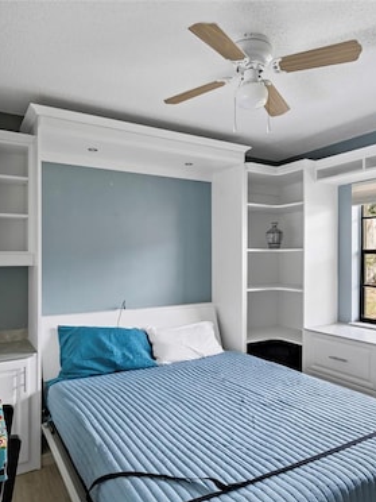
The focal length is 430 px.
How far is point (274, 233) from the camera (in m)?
4.293
